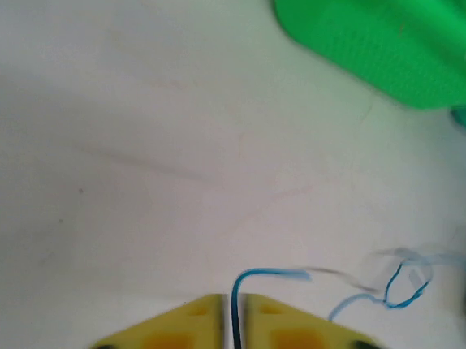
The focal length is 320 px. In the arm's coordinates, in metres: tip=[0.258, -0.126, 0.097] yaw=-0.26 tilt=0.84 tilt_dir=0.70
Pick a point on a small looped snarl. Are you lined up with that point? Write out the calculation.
Small looped snarl: at (402, 285)
Where the gripper would land, going straight down: (149, 290)
Offset right in the picture: about 0.213 m
Offset up in the picture: about -0.007 m
Picture right, in the arm's axes = (cos(yaw), sin(yaw)) = (cos(-0.26), sin(-0.26)) = (0.966, -0.257)
Picture up, in the arm's axes = (-sin(yaw), cos(yaw)) = (0.257, 0.966)
Move = offset right * picture right + offset up * picture up = 0.213 * (0.966, -0.257) + (-0.007) * (0.257, 0.966) = (0.204, -0.062) m
New position = tip + move = (0.258, -0.126) + (0.204, -0.062) = (0.462, -0.188) m
Distance to move = sqrt(0.204^2 + (-0.062)^2) = 0.213 m
Lined up (within 0.02 m)? 0.213 >= 0.02, so no
